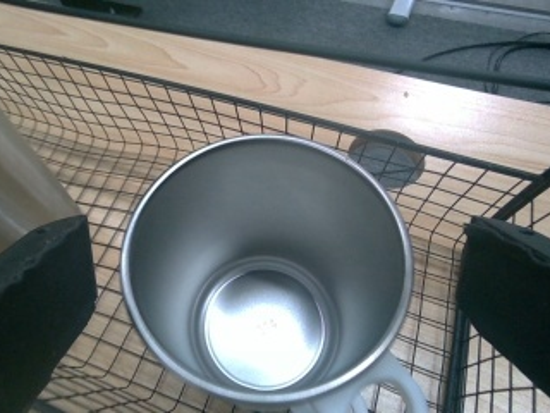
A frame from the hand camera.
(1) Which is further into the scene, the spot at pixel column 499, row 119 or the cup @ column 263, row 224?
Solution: The spot at pixel column 499, row 119
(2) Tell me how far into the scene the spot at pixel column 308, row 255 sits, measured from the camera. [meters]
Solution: 0.132 meters
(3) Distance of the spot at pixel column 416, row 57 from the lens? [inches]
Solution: 51.4 inches
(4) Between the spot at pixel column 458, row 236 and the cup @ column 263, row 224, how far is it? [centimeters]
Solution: 14.9 centimeters
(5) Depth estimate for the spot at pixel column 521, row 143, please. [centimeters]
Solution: 26.7 centimeters
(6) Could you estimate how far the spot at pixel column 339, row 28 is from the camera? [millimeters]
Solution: 1375 millimeters
